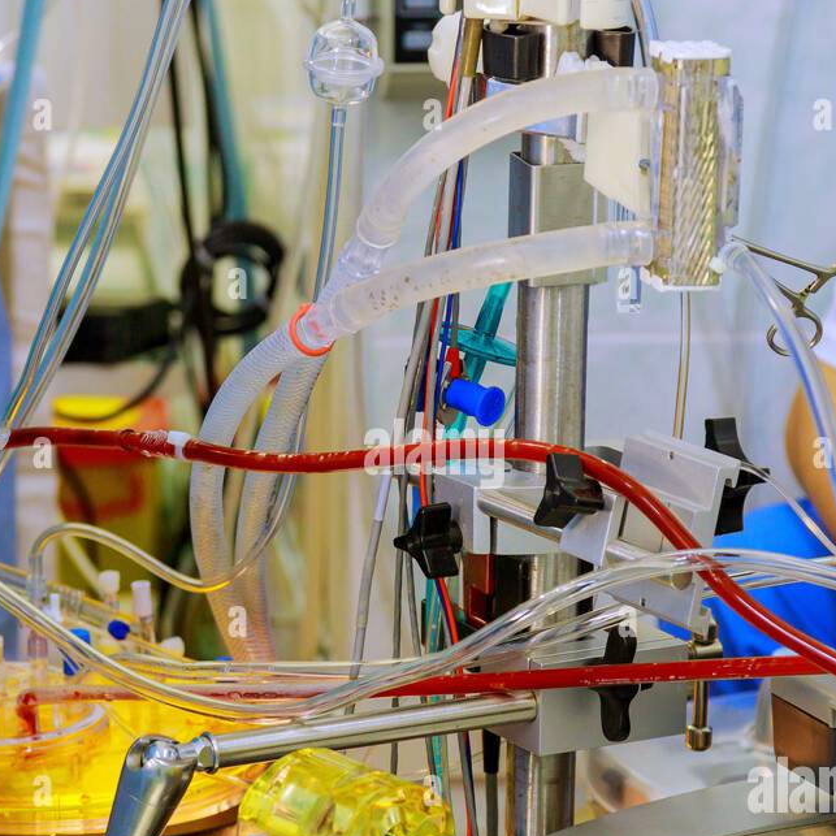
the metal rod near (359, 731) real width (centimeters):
1.3
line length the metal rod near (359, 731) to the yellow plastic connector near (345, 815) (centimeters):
5.6
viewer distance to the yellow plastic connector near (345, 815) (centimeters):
108.9
